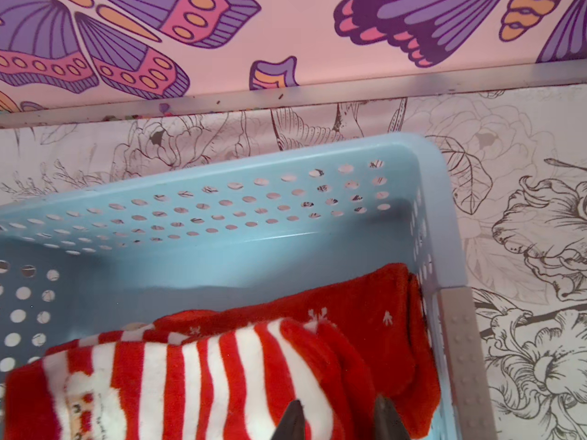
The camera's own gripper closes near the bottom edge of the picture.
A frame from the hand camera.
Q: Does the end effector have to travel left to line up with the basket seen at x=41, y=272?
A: yes
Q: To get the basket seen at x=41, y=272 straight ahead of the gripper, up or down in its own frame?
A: down
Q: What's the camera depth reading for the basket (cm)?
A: 22.4 centimeters
